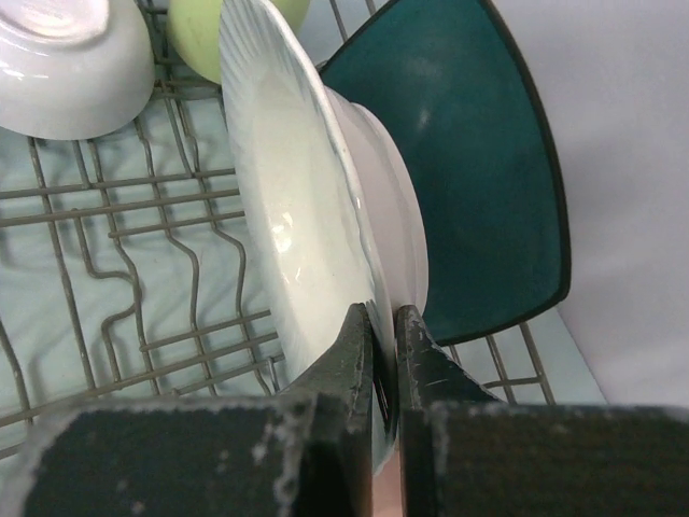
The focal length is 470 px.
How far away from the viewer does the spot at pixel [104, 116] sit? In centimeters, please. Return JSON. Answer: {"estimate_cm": 28.2}
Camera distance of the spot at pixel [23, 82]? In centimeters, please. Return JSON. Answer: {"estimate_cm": 24.8}
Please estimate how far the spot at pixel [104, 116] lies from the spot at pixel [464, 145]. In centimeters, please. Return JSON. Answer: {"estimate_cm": 20.8}
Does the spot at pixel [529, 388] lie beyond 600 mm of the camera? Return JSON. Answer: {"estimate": false}
